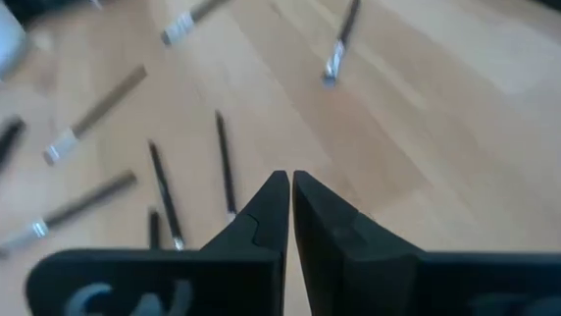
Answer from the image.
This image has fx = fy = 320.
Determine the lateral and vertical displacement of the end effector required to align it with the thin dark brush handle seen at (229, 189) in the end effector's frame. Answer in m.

It's 0.034m to the left and 0.069m down in the gripper's frame.

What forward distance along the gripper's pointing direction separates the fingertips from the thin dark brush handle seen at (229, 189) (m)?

Estimated 0.124m.

